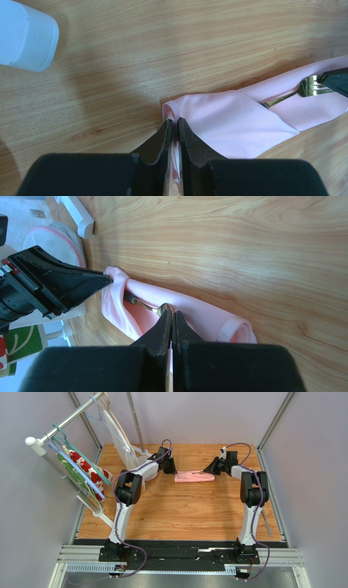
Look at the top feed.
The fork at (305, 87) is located 16.3 cm from the end effector's fingertips.
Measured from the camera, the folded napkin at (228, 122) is 16.3 cm away.
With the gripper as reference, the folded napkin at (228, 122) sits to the right.
